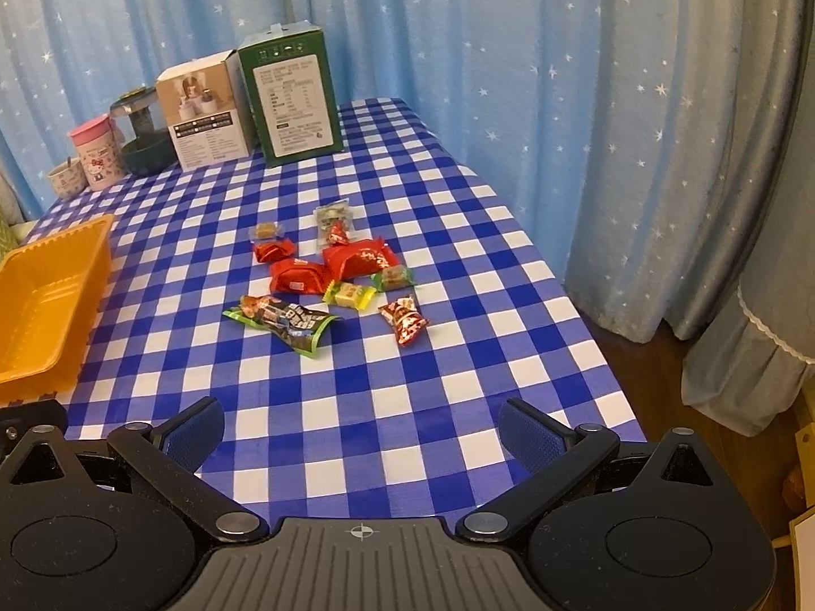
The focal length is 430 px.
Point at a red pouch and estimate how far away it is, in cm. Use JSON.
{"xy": [348, 262], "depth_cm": 40.8}
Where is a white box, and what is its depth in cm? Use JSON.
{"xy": [203, 100], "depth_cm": 62.4}
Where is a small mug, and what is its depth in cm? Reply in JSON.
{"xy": [68, 177], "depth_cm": 71.3}
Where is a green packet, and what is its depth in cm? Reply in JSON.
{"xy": [297, 326], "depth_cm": 37.2}
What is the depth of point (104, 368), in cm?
38.1
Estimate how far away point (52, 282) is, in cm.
50.6
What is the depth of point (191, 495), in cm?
6.3
